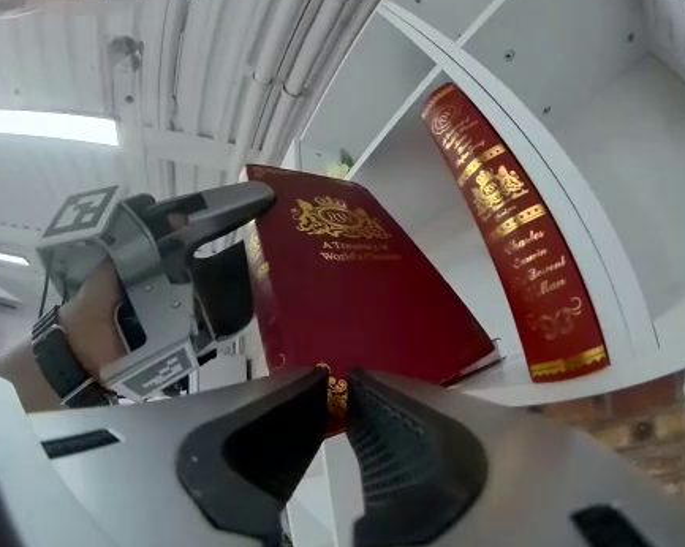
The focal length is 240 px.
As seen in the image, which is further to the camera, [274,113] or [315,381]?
[274,113]

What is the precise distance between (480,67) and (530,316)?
0.732 feet

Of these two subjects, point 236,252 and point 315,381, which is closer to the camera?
point 315,381

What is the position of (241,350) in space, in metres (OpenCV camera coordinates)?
(-1.268, 0.983, 2.836)

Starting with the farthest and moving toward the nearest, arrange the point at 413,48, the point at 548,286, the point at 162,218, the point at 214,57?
the point at 214,57 > the point at 413,48 > the point at 162,218 > the point at 548,286

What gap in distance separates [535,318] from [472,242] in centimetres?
32.3

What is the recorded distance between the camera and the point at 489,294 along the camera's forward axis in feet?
1.25

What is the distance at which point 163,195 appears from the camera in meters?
1.95

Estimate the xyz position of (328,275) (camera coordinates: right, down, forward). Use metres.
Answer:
(-0.010, 0.002, 0.163)

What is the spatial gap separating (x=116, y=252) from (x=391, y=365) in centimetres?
17.6

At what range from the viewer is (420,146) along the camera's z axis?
0.30 meters

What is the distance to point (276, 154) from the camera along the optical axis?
133.7 centimetres

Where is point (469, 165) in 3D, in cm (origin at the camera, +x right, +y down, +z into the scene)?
(10.4, -8.7, 17.0)

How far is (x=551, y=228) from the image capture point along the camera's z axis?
123 millimetres

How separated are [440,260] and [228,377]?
2529mm

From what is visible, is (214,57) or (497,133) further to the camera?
(214,57)

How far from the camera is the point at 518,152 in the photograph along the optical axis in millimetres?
141

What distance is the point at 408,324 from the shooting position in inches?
6.03

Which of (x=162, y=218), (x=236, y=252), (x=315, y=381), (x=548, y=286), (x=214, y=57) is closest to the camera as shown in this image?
(x=315, y=381)

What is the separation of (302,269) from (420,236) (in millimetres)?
429

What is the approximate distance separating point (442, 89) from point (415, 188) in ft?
0.68

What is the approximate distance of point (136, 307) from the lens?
4.56 inches

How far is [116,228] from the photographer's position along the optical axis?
0.378ft
